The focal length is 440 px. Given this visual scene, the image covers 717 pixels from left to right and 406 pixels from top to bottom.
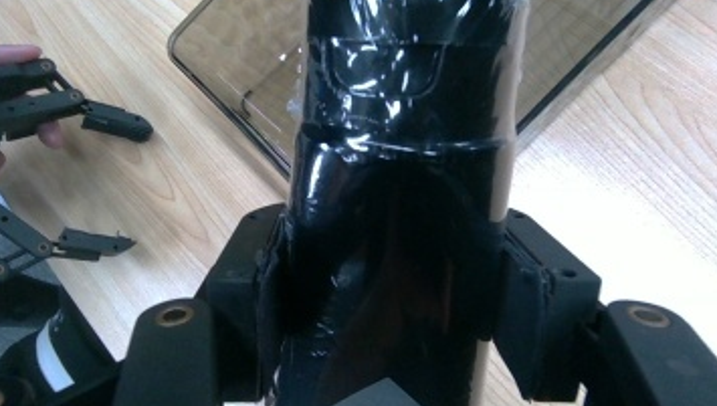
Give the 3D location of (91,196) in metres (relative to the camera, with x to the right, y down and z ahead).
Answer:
(-0.188, -0.004, 0.303)

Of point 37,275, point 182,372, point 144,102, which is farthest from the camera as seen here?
point 37,275

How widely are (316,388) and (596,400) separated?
4.6 centimetres

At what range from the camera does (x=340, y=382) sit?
3.06 inches

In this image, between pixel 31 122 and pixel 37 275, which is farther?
pixel 37 275

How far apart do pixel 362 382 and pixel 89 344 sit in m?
0.395

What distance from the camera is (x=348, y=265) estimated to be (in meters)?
0.074

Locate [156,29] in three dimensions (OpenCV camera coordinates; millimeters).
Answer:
(-147, -126, 316)

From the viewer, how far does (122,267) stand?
288 mm

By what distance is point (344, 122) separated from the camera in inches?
2.76

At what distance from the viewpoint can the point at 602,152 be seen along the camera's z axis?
0.775ft

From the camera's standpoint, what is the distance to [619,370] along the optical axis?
6.2 cm

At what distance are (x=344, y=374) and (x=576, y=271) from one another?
4.3cm

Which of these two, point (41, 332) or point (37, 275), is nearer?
point (41, 332)

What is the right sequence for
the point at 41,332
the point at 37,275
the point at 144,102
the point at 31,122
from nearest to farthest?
1. the point at 31,122
2. the point at 144,102
3. the point at 41,332
4. the point at 37,275

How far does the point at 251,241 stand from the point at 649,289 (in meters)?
0.218

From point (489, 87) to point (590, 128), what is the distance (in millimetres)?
201

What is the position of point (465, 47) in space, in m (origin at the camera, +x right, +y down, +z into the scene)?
(0.016, -0.023, 0.066)

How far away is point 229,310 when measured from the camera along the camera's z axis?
7.1cm

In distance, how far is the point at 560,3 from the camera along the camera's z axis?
256 mm

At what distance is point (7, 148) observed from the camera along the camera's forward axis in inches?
12.89

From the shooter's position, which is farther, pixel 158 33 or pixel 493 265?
pixel 158 33

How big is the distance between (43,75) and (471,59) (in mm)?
280
